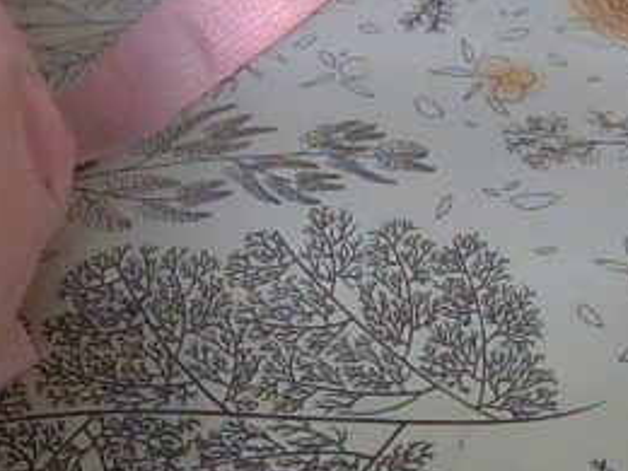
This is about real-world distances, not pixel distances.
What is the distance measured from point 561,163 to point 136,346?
0.350 feet

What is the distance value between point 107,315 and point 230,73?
7.5 cm

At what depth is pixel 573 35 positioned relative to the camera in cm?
25.0

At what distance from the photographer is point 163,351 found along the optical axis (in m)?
0.205

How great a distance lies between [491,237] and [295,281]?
1.78 inches

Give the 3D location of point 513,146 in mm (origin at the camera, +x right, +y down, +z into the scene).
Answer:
(49, -22, 229)

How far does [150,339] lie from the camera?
8.14 inches

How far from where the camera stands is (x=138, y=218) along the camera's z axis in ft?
0.742

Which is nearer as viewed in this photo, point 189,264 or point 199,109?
point 189,264

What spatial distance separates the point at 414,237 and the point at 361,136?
3.4 centimetres

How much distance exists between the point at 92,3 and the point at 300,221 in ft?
0.338

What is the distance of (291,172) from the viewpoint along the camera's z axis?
0.230m

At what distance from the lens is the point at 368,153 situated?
232 millimetres

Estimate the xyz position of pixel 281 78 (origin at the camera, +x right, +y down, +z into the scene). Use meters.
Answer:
(-0.009, -0.042, 0.250)

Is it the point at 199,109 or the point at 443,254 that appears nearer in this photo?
the point at 443,254

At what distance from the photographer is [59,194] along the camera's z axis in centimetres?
19.2

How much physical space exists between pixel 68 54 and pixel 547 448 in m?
0.164

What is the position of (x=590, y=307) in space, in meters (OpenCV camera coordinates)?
(0.059, 0.015, 0.201)

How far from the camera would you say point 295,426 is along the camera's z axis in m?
0.192

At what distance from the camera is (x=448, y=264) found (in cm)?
21.1
